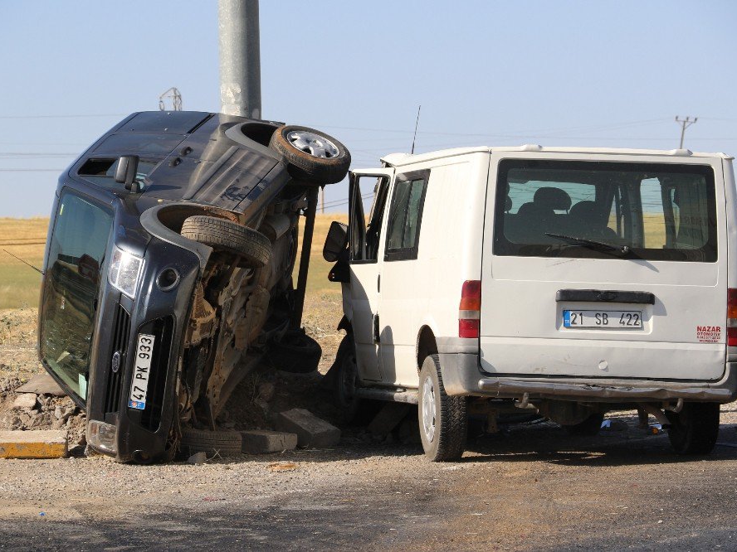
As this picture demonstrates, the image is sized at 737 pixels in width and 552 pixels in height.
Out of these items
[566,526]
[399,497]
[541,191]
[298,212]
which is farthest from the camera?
[298,212]

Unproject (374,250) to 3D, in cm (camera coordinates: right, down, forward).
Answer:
(5, -22, 1927)

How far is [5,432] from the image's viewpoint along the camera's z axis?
17.5 meters

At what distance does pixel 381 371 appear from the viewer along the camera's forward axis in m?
19.2

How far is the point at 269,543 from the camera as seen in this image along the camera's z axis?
34.2 feet

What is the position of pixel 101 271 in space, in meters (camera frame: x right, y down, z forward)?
(-1.87, -0.03, 15.62)

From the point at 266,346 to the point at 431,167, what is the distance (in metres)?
3.95

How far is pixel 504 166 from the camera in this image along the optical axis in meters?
15.5

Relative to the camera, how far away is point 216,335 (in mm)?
16754

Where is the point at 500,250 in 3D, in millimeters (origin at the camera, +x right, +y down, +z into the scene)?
(911, -174, 15346)

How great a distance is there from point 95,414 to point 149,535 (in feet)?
14.8

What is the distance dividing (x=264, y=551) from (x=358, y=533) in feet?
3.08

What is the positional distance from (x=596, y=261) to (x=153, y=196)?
3479 mm

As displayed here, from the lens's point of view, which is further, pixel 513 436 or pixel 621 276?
pixel 513 436

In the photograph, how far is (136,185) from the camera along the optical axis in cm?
1683

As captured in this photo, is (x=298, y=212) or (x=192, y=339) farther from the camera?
(x=298, y=212)

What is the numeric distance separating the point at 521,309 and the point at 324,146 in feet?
14.7

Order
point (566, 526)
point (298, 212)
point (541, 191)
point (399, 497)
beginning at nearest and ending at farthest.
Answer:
point (566, 526)
point (399, 497)
point (541, 191)
point (298, 212)

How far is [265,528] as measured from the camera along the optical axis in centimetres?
1120

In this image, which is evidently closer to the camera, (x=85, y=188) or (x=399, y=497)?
(x=399, y=497)

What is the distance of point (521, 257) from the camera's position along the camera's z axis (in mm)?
15346

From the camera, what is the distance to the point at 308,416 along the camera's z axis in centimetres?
1941

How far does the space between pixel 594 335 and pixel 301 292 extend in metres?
6.50
